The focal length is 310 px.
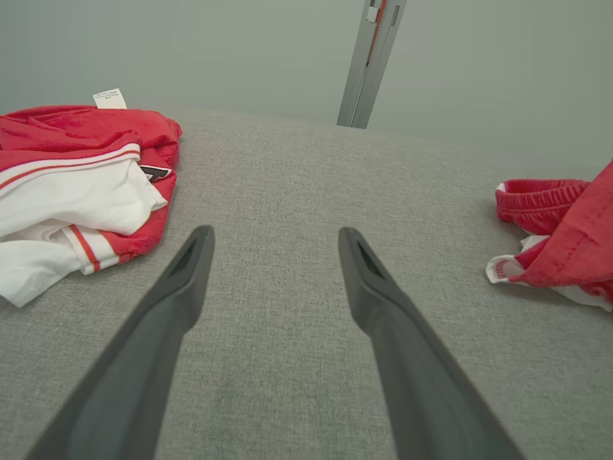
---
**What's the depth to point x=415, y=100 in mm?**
709 mm from the camera.

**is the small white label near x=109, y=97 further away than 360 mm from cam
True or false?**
False

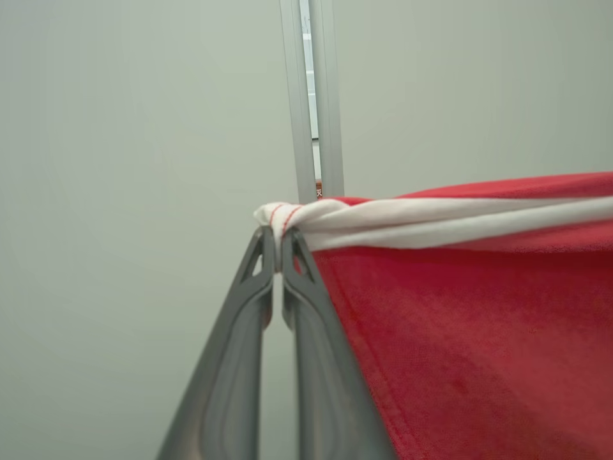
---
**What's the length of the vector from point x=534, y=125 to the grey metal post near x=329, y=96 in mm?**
Approximately 363 mm.

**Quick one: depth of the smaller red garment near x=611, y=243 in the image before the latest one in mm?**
The depth is 211 mm.

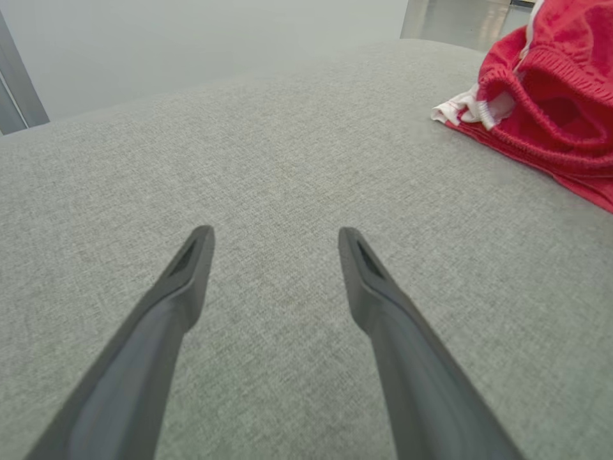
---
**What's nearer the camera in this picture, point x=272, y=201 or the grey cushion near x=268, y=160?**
That's point x=272, y=201.

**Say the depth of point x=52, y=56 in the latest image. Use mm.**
Around 416 mm.

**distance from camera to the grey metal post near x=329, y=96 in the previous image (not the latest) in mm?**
498 mm.

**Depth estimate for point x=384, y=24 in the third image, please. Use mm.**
873 mm.

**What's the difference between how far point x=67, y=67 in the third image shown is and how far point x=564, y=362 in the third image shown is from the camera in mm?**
It's 306 mm deeper.

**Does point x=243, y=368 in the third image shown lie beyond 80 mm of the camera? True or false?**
True

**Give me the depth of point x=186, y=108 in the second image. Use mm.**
Estimated at 465 mm.

